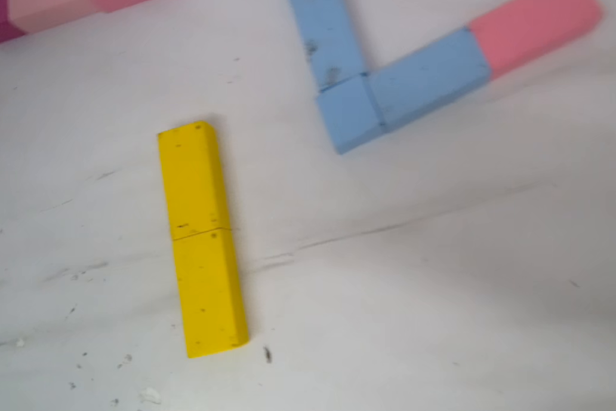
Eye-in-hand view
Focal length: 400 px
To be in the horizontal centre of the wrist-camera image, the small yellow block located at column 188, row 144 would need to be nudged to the right.
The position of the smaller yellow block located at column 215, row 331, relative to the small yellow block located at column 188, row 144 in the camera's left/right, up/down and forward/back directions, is 0.8 in right, 3.7 in down and 0.7 in back.
